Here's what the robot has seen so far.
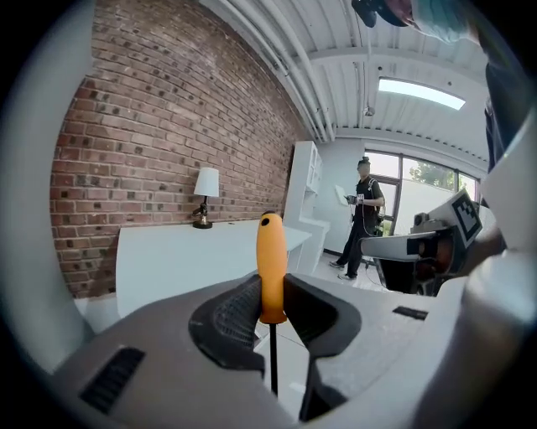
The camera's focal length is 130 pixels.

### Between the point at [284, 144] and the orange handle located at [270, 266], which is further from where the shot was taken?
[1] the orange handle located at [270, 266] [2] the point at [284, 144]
[2]

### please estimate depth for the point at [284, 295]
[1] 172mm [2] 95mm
[2]

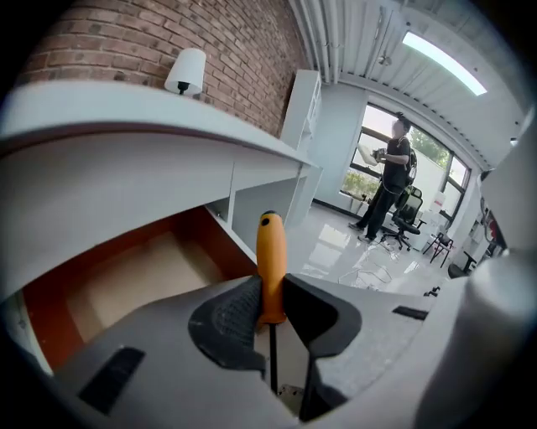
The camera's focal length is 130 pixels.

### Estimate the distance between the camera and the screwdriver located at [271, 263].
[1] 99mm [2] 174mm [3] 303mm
[1]

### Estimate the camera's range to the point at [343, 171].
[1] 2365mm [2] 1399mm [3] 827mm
[1]

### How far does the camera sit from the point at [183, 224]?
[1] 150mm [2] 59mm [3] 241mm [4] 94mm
[3]

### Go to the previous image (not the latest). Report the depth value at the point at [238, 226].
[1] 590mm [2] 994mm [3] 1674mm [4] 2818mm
[2]

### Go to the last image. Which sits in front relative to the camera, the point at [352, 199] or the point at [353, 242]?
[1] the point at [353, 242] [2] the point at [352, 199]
[1]

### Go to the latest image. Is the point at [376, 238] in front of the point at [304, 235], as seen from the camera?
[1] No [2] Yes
[1]

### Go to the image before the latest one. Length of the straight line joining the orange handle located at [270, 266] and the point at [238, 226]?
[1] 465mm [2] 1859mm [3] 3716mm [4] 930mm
[4]

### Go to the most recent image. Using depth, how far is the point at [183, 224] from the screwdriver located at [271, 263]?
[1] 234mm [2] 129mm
[1]

